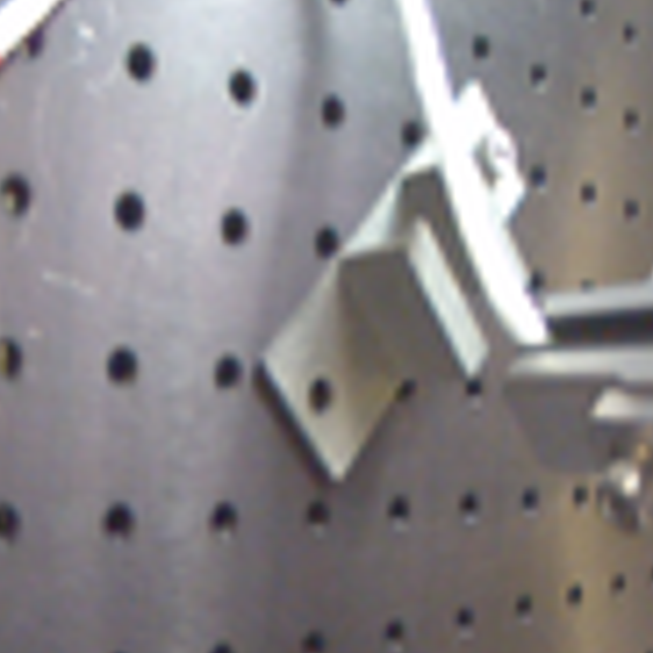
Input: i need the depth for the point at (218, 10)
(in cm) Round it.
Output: 16 centimetres
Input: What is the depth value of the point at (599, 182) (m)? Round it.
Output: 0.24 metres
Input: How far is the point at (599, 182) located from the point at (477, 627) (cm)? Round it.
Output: 11 centimetres
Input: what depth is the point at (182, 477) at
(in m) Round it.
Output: 0.16 metres
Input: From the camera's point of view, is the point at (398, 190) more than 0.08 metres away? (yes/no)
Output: Yes
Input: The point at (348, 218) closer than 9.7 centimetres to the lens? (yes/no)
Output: No
